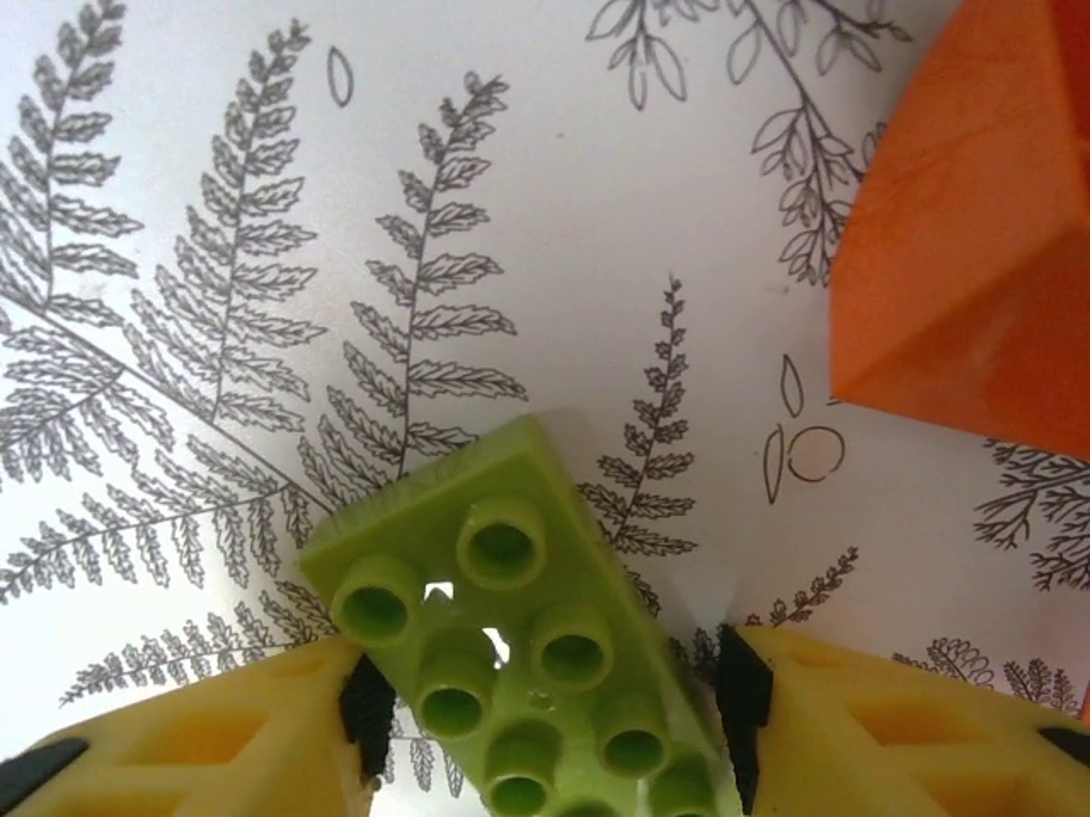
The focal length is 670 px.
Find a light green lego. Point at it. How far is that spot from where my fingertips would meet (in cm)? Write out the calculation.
Where the fingertips would meet: at (558, 661), depth ≈ 9.3 cm
Light green lego: at (479, 548), depth ≈ 7.3 cm
Ahead = object depth - fingertip depth = 7.3 - 9.3 = -2.0 cm
Right of the fingertips ≈ -0.9 cm
Down from the fingertips ≈ -2.0 cm
Total distance = sqrt(ahead^2 + right^2 + down^2) = sqrt((-2.0)^2 + (-0.9)^2 + (-2.0)^2) = 3.0 cm
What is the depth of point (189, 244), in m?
0.072
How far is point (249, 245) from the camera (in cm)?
7.2
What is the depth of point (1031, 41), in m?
0.050
